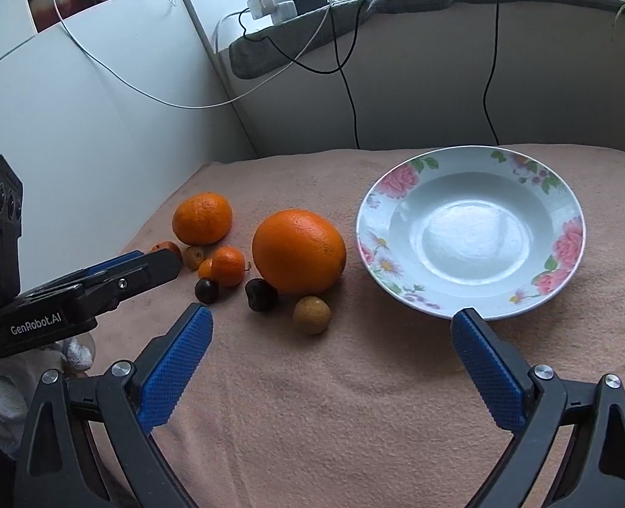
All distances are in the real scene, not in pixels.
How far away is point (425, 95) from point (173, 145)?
0.432 metres

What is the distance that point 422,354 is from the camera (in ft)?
0.539

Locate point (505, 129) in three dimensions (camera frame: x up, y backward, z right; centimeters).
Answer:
(19.0, -35.3, 30.2)

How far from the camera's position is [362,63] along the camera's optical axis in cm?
37.6

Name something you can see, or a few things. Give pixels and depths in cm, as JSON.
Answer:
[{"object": "flowered plate", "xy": [469, 230], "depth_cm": 20.9}]

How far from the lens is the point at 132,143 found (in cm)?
37.9

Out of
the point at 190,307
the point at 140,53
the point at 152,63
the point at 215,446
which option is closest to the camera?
the point at 190,307

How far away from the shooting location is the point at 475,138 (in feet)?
1.274

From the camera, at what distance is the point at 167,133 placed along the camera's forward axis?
0.435 meters

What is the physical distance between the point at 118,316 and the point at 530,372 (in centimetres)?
38.5

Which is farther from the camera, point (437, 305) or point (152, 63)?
point (152, 63)

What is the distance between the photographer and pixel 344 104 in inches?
17.50

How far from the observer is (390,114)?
42.4cm

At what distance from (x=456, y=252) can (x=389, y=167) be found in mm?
143

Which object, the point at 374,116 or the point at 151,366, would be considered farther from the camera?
the point at 374,116

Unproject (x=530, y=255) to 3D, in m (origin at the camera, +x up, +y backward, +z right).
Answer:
(-0.005, -0.165, 0.154)

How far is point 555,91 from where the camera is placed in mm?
265

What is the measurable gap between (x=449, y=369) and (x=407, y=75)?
404 millimetres
